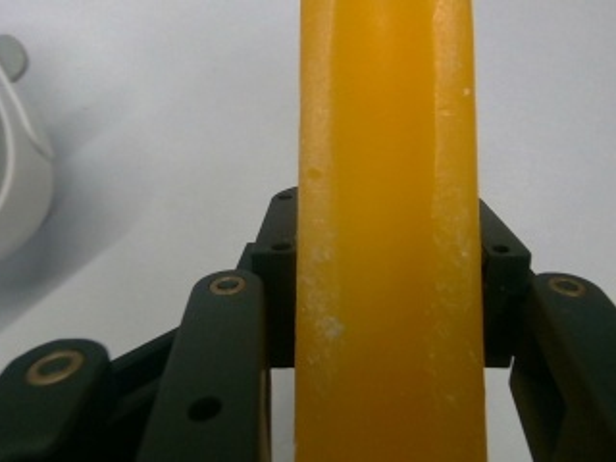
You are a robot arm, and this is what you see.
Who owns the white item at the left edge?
Can't tell from the photo
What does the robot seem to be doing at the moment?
Gripping an orange object
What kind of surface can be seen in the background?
It is a plain, smooth, whitish surface.
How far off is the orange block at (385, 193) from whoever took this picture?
I'd say 7.3 cm.
